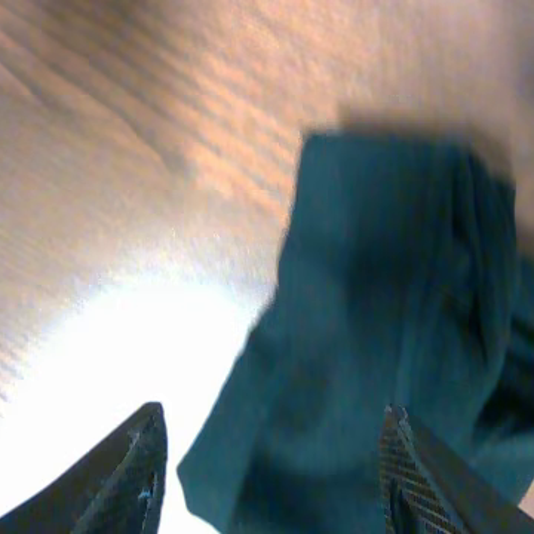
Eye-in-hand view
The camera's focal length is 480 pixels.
does the gripper's pointing line pass within 4.4 cm of the cloth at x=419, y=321
(yes/no) Answer: No
Robot self-check: advance 30 cm in gripper direction; still short of the cloth? (yes/no) Answer: No
